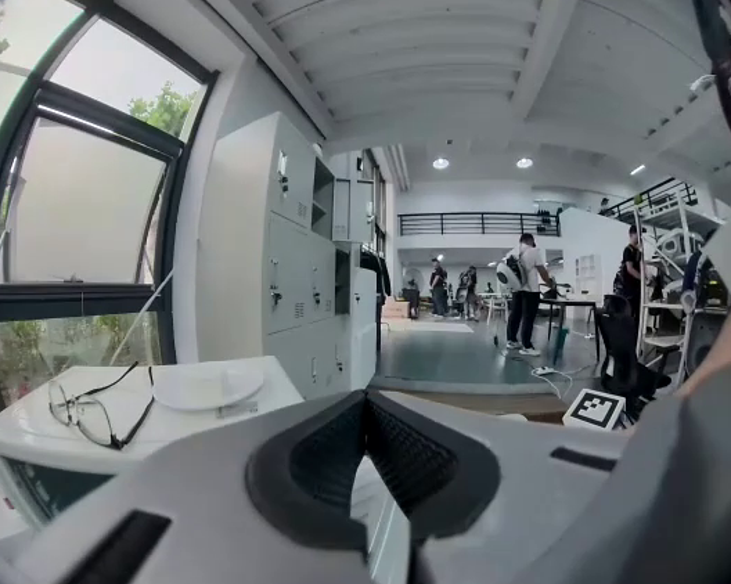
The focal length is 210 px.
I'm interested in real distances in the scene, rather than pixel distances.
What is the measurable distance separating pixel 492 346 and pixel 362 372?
7.210 feet

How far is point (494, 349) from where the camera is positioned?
2.602 metres

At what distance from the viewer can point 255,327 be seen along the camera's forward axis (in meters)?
0.669

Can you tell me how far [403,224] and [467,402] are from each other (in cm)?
514.9

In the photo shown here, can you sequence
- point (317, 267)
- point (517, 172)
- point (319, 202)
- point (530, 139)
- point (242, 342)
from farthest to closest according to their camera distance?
point (517, 172), point (530, 139), point (319, 202), point (317, 267), point (242, 342)

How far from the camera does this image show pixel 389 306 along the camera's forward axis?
541.2 cm

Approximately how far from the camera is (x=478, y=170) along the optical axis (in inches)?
198.27

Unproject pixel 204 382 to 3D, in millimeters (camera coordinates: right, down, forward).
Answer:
(-204, 116, 213)

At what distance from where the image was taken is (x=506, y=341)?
295.6 centimetres

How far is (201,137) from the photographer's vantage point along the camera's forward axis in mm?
803

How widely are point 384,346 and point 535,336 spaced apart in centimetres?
270.6

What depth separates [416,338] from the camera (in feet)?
11.265

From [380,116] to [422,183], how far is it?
437.0 centimetres

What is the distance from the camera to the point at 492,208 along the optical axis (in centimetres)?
507.7

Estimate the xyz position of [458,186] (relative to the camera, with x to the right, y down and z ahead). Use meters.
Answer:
(2.674, -3.017, 5.307)

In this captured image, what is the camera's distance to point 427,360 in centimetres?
235.7

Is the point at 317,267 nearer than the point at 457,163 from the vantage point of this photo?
Yes

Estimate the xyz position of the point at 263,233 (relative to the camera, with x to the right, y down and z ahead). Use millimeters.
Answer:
(-351, -204, 662)

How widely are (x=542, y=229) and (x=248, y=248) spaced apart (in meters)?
6.903

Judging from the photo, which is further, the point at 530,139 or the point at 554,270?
the point at 554,270

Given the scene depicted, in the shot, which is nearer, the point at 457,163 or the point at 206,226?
the point at 206,226

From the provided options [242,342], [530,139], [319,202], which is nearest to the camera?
[242,342]

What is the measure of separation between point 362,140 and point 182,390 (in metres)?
2.351
